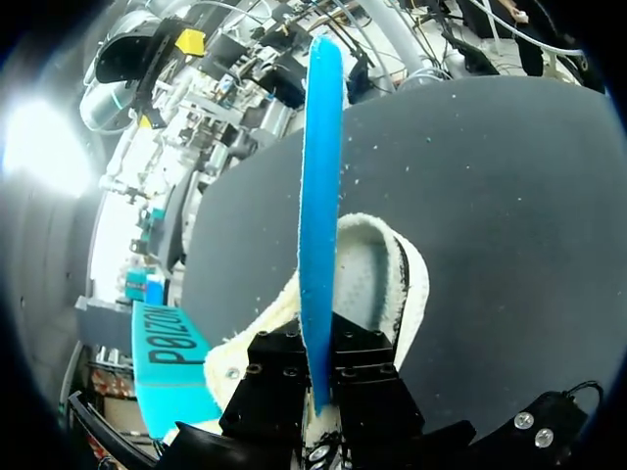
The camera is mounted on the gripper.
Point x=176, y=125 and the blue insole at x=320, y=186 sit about 421.9 cm from each other.
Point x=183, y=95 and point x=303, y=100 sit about 121.4 cm from each other.
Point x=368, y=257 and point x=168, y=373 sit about 28.9 cm from each other.
